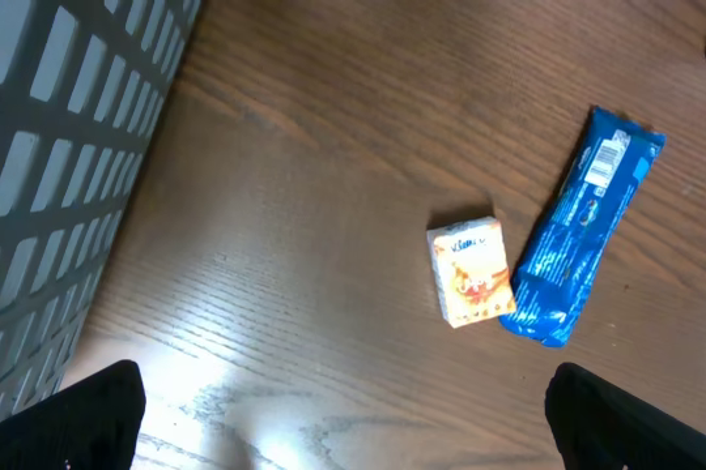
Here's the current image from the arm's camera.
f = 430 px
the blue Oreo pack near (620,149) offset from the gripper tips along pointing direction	9.7 in
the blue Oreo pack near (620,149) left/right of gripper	right
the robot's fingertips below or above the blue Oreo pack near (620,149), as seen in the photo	below
